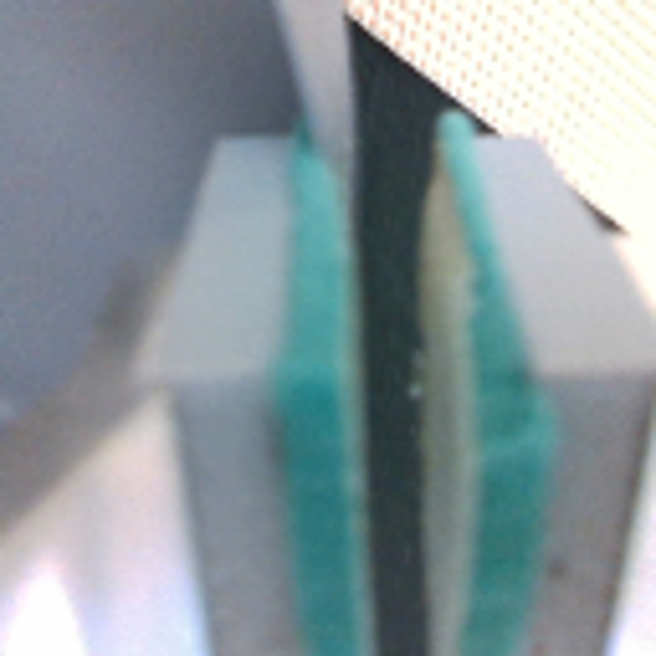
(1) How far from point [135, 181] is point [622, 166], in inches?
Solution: 3.5 inches or so.
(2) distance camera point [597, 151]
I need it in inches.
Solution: The camera is 4.5 inches from point [597, 151].
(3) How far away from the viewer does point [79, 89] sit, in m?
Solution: Roughly 0.105 metres.
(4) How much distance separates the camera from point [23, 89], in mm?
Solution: 104 millimetres, roughly.
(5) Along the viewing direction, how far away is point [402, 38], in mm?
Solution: The depth is 104 millimetres.
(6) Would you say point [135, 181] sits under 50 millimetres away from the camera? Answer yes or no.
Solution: No.
